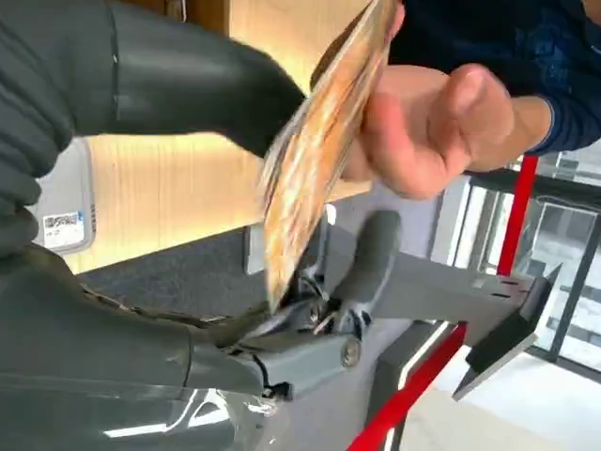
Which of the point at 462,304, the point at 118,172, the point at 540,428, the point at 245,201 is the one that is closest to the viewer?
the point at 118,172

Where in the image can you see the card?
[322,141]

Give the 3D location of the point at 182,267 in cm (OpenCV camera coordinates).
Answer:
(-39.1, 13.9, 136.7)

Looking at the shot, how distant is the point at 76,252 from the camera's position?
0.950 ft

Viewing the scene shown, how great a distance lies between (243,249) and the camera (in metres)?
1.558

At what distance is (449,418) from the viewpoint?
2.923 meters

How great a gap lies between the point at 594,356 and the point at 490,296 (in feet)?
9.729

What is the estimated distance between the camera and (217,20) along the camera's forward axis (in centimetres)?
20.5

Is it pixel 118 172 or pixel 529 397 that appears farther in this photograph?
pixel 529 397

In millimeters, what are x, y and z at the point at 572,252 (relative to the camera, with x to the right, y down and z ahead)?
(2194, 215, 3164)

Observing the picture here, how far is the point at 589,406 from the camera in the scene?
278.9cm

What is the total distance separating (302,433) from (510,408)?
4.909ft

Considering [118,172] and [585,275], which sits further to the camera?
[585,275]

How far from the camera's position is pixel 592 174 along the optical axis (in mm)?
3173

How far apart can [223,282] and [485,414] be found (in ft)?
7.469

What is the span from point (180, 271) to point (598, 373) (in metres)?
3.479

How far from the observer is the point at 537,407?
9.167 feet

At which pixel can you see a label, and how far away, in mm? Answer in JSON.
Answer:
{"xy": [63, 231], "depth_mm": 277}

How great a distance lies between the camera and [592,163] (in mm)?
3169
